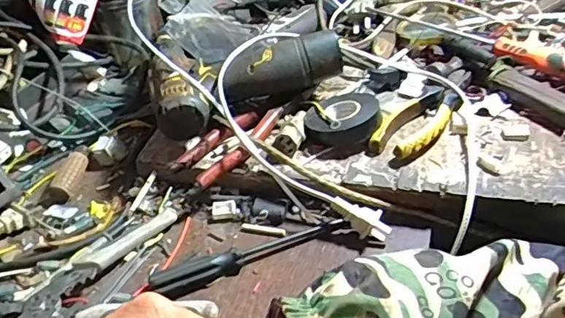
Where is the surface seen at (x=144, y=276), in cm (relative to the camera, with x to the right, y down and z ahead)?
(-11.6, 10.0, 46.0)

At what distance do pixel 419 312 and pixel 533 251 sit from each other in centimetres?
14.7

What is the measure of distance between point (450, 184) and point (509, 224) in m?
0.059

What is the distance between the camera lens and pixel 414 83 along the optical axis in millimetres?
602

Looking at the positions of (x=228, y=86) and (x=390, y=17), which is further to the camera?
(x=390, y=17)

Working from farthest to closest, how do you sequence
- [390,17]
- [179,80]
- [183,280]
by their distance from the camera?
[390,17] → [179,80] → [183,280]

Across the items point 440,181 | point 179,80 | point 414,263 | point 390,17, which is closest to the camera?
point 414,263

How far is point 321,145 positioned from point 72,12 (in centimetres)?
35.0

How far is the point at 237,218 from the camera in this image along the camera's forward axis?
1.647 ft

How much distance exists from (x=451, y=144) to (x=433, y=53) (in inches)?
6.46

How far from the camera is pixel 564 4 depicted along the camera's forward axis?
2.308 feet

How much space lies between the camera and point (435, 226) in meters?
0.483

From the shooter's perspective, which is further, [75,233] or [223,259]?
[75,233]

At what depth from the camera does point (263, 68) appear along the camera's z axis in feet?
1.756

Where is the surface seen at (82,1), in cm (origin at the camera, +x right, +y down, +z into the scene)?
(-23.8, -18.8, 64.9)

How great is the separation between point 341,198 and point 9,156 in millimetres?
367

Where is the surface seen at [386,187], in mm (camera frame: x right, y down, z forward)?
(92, 25, 482)

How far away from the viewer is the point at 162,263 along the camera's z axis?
468 mm

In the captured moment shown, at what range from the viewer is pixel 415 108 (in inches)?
21.90

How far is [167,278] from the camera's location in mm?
431

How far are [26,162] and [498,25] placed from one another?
586 millimetres

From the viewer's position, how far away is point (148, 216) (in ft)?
1.678
